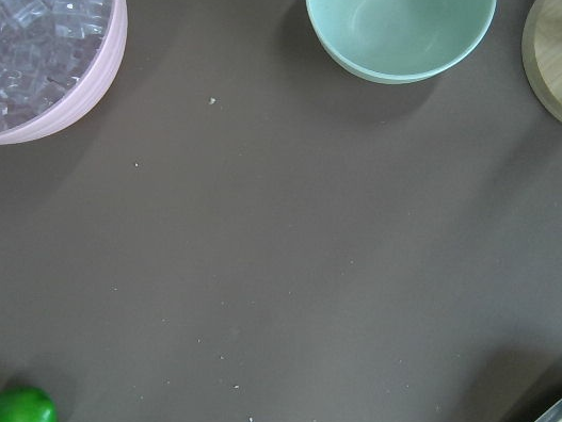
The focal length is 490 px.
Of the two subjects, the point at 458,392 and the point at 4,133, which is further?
the point at 458,392

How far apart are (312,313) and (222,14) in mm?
260

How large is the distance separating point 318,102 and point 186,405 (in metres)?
0.263

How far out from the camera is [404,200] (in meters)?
0.393

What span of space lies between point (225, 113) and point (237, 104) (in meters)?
0.012

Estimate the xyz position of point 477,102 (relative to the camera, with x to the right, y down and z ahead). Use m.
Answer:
(0.158, -0.087, 0.398)

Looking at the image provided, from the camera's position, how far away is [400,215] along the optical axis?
0.392m

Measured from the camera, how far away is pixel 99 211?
15.90 inches

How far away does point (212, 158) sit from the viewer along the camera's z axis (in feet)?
1.324

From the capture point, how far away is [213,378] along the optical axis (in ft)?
1.269

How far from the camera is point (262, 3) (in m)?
0.414

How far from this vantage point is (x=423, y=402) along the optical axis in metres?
0.378

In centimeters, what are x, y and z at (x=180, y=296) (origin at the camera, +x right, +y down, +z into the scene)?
(-8.0, 6.9, 39.4)

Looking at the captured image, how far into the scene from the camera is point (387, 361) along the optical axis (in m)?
0.382

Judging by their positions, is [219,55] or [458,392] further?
[219,55]

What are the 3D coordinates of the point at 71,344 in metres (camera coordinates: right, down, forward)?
(-0.168, 0.107, 0.394)

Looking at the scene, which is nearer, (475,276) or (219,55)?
(475,276)

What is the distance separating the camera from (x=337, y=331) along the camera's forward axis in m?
0.386

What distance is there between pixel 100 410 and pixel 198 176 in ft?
0.660

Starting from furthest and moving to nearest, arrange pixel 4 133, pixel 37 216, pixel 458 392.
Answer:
1. pixel 37 216
2. pixel 458 392
3. pixel 4 133

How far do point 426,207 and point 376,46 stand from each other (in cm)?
13.5

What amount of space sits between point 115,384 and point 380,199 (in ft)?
0.839

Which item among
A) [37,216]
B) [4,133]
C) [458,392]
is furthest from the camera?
[37,216]
